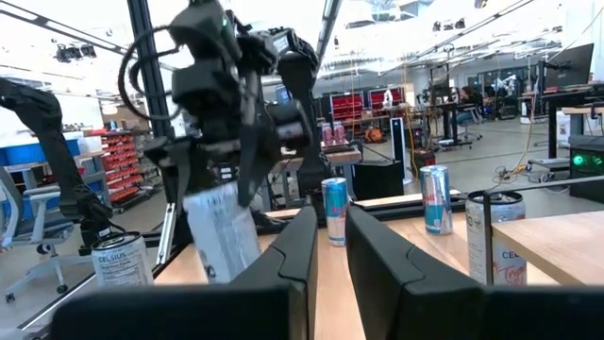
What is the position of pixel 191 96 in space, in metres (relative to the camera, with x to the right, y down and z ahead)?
(-0.110, -0.073, 0.308)

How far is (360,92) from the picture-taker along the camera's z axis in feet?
16.205

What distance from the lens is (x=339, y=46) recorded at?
4.919m

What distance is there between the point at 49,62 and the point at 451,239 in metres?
5.456

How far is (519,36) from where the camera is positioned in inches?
189.05

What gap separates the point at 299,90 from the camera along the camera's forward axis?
0.676m

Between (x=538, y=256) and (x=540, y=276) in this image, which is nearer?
(x=538, y=256)

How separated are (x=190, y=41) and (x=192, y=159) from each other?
125 millimetres

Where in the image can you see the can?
(222, 237)

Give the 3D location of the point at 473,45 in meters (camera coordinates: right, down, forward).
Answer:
(2.768, -1.979, 4.896)

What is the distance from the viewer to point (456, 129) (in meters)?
5.063

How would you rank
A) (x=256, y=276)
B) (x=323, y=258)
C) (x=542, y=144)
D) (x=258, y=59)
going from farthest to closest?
(x=542, y=144)
(x=323, y=258)
(x=258, y=59)
(x=256, y=276)

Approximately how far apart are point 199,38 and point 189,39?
0.51 inches

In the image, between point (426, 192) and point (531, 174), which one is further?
point (531, 174)

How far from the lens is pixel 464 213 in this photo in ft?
2.333

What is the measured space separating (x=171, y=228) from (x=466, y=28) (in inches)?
218.42

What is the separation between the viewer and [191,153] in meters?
0.324

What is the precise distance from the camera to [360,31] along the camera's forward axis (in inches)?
191.43
